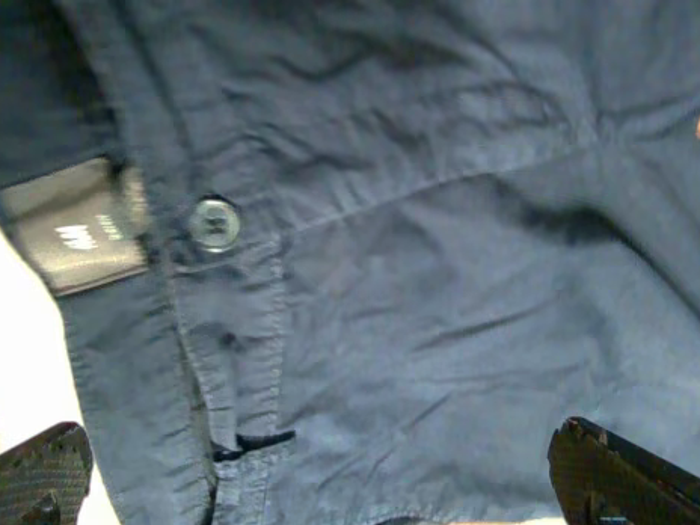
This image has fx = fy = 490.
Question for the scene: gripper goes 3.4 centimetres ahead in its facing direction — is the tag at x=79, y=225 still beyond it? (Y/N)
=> Y
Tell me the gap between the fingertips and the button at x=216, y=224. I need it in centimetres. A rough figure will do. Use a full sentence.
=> The distance separating the button at x=216, y=224 from the fingertips is 11 centimetres.
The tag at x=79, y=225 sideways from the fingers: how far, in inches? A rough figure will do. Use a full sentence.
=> Laterally, the tag at x=79, y=225 lies away from the gripper tips by 3 inches left.
